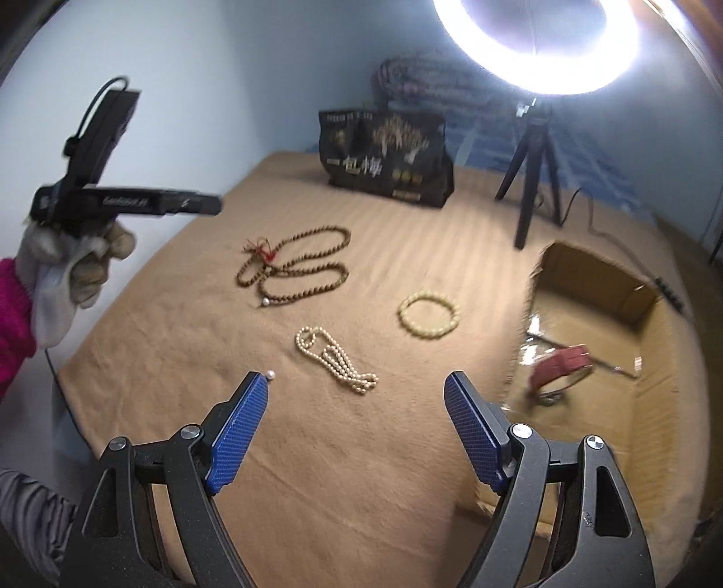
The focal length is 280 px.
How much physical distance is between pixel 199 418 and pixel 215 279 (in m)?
0.201

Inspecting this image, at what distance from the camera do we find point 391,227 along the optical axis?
378 millimetres

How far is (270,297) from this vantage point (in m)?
0.315

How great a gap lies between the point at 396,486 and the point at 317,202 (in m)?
0.430

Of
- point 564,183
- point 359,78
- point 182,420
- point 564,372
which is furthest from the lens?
point 359,78

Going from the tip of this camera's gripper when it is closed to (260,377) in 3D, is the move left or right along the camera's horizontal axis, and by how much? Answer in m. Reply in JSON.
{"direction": "left", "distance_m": 0.041}

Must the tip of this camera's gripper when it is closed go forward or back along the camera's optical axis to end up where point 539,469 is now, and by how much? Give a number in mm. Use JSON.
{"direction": "back", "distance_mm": 78}

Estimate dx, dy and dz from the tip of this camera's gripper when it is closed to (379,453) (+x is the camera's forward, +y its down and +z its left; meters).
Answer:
(0.063, 0.082, -0.017)

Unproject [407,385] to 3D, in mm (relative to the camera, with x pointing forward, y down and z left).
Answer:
(227, 72, -44)

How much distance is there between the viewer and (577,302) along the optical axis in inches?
9.42

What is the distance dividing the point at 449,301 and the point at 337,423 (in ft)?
0.533

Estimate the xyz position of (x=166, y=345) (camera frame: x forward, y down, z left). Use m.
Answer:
(0.295, 0.058, 0.243)

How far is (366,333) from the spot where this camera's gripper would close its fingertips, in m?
0.140

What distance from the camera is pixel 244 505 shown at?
171 millimetres

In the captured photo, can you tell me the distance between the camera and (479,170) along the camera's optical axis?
478 millimetres

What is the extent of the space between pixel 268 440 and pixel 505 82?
1.188 meters

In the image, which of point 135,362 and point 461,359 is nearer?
point 461,359

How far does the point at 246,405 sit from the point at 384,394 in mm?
154

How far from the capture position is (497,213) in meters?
0.377

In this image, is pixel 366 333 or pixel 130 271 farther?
pixel 130 271

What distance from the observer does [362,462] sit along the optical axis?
190 millimetres

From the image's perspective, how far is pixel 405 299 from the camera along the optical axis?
28.8 cm

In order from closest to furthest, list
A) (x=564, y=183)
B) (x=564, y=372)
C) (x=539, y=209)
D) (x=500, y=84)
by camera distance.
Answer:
(x=564, y=372) → (x=539, y=209) → (x=564, y=183) → (x=500, y=84)

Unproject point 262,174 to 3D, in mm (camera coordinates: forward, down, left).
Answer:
(586, -298, 221)

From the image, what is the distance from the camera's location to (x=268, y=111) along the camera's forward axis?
22.50 inches

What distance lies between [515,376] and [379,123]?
0.384 m
